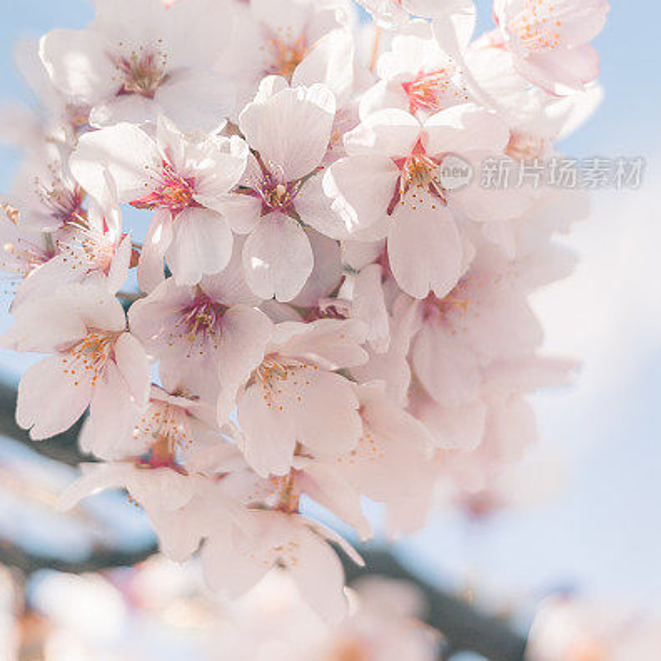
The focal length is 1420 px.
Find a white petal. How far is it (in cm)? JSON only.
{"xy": [424, 246], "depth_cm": 24.0}
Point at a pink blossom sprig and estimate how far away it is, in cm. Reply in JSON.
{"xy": [291, 229], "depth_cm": 23.5}
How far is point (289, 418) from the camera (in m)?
0.242
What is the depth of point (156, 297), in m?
0.231
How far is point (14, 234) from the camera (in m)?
0.255
